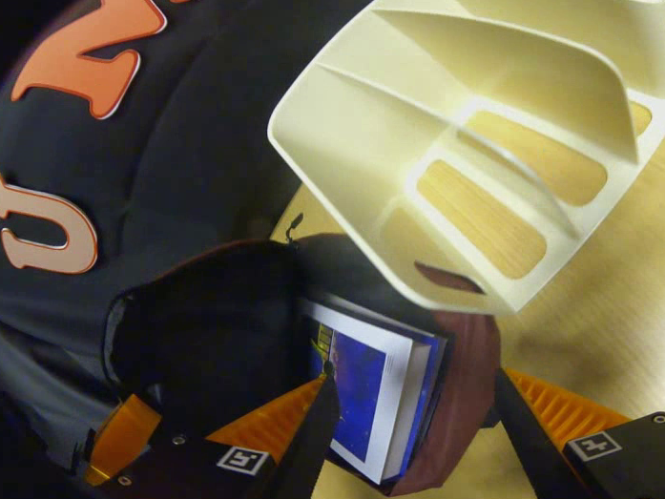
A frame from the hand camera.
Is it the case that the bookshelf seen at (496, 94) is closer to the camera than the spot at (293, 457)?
nope
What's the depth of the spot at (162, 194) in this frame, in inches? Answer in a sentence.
The spot at (162, 194) is at a depth of 18.5 inches.
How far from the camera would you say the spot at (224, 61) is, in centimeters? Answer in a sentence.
The spot at (224, 61) lies at roughly 38.4 centimeters from the camera.
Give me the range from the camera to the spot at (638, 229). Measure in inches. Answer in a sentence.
The estimated depth of the spot at (638, 229) from the camera is 5.4 inches.
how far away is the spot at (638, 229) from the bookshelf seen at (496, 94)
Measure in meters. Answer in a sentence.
Measured in 3D, the distance from the bookshelf seen at (496, 94) to the spot at (638, 229) is 0.207 meters.
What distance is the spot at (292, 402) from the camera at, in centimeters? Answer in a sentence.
Along the camera's viewing axis, the spot at (292, 402) is 11.6 centimeters out.
